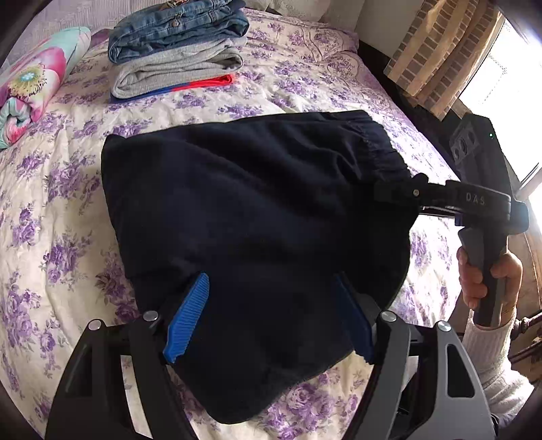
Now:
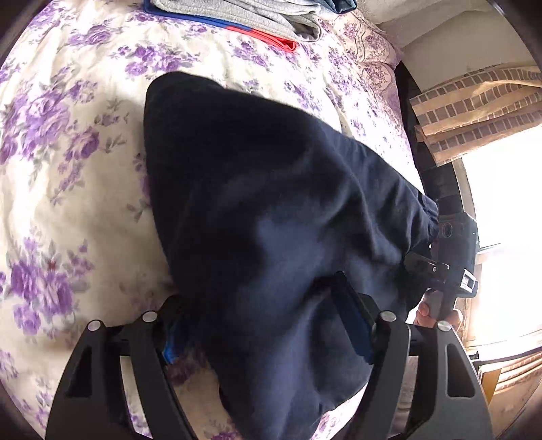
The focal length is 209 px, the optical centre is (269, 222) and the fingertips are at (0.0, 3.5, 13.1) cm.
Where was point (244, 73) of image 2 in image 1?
[183, 116]
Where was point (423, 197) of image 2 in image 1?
[357, 125]
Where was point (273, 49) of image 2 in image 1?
[210, 89]
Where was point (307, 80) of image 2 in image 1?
[244, 98]
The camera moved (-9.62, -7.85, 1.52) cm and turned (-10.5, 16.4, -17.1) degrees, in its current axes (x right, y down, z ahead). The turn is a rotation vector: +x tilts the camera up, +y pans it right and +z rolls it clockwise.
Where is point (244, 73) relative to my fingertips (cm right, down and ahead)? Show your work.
In image 1: (183, 116)
Lens distortion: too large to triangulate
Depth by eye ≈ 15.4 cm
Right of the camera ≈ -2.3 cm
Down from the camera ≈ -13.5 cm
Offset = (right, down, depth) - fingertips = (-2.3, -13.5, 15.4) - (0.0, 3.5, 13.1) = (-2.3, -17.0, 2.3) cm
Between the fingers? no
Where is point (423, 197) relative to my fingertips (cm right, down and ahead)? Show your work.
In image 1: (357, 125)
Lens distortion: too large to triangulate
Depth by eye ≈ 18.5 cm
Right of the camera ≈ 17.2 cm
Down from the camera ≈ -2.8 cm
Offset = (right, down, depth) - fingertips = (17.2, -2.8, 18.5) - (0.0, 3.5, 13.1) = (17.2, -6.3, 5.4) cm
Between the fingers? no
